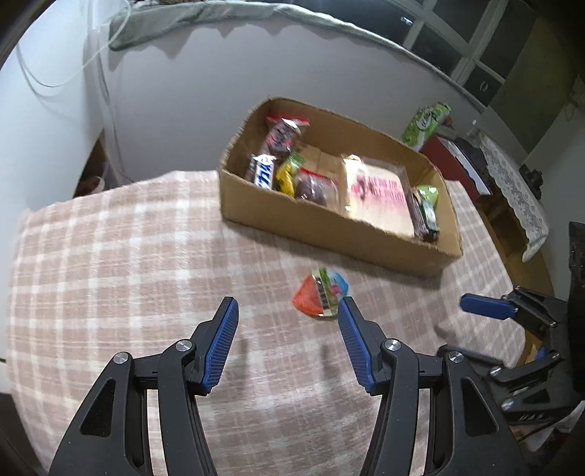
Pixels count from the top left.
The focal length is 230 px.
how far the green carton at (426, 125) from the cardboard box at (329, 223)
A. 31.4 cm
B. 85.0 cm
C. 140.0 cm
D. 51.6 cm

B

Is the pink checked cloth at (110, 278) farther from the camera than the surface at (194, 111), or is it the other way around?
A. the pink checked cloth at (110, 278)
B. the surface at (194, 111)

B

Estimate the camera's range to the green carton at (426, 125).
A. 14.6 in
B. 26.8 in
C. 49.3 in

B

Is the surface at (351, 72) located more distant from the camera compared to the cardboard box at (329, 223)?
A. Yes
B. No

A

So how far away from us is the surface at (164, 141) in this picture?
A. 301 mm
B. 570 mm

B

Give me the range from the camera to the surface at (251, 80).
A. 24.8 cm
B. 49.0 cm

B

